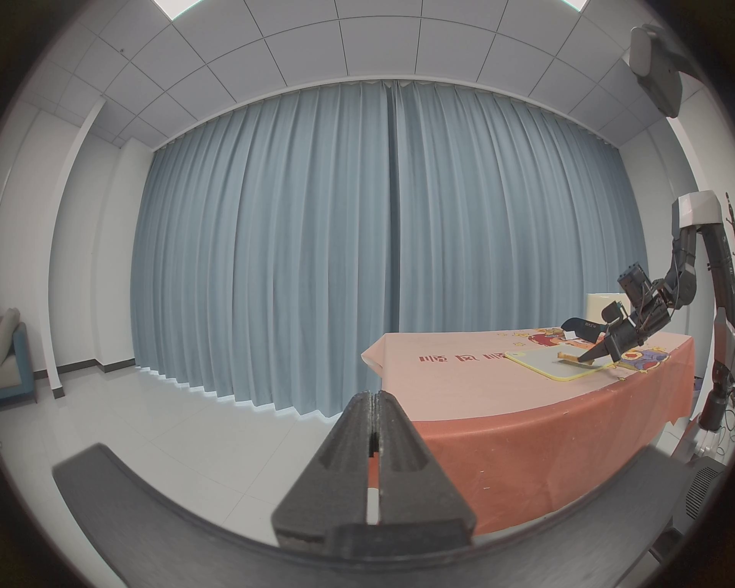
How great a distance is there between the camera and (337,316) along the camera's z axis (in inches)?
50.65

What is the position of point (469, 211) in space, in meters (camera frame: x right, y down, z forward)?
(0.707, -0.563, 1.217)

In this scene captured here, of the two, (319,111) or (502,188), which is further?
(319,111)

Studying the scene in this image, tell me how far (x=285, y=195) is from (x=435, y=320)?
1368mm

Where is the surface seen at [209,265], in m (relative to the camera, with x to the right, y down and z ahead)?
(-1.235, -0.215, 1.319)

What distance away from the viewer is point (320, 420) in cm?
121.7

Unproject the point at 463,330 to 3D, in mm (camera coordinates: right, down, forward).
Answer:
(620, 238, 1189)

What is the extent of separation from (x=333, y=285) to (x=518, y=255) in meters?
1.30

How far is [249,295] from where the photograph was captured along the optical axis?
1.31 metres

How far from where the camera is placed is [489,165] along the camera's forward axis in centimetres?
120.1

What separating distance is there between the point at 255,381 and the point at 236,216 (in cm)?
125.9

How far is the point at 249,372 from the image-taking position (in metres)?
1.29

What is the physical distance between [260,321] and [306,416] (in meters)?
0.76

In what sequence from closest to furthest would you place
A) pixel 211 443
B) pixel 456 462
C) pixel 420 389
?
1. pixel 456 462
2. pixel 420 389
3. pixel 211 443

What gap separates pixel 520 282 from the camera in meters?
1.18

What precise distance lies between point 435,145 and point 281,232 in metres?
1.31

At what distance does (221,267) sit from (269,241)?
46.1 centimetres

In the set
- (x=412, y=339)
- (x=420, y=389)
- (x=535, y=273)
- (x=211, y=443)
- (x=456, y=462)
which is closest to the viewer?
(x=456, y=462)

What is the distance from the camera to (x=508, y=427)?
17.5 cm

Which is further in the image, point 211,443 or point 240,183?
point 240,183

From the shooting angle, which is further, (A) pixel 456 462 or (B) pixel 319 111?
(B) pixel 319 111

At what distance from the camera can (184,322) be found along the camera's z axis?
1.35m

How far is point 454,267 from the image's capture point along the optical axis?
49.06 inches
